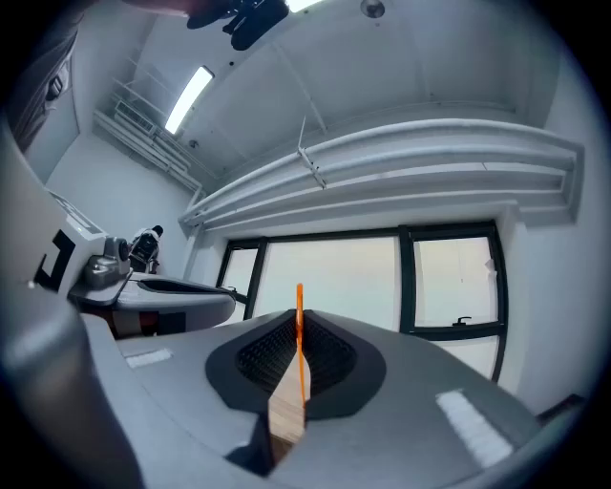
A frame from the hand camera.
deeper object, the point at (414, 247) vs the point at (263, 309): the point at (263, 309)
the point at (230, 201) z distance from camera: 1.6 meters
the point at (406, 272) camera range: 1.0 meters
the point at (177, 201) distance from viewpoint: 2.2 meters
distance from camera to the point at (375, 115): 1.2 meters
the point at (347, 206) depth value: 1.2 meters
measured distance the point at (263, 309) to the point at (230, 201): 1.3 meters
